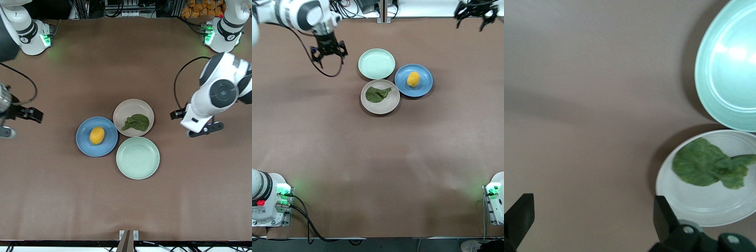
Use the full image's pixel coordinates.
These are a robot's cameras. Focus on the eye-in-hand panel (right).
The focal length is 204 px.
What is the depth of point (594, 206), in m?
0.409
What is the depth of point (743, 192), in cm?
36.9
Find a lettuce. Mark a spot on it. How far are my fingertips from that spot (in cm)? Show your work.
Where the fingertips would meet: pixel (594, 205), depth ≈ 16.4 cm
Lettuce: pixel (707, 164), depth ≈ 33.1 cm
Forward = object depth − fingertip depth = 33.1 − 16.4 = 16.7 cm
Right of the fingertips ≈ 17.5 cm
Down from the fingertips ≈ -0.4 cm
Distance = √(forward² + right² + down²) = √(16.7² + 17.5² + (-0.4)²) = 24.2 cm
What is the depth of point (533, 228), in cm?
44.2
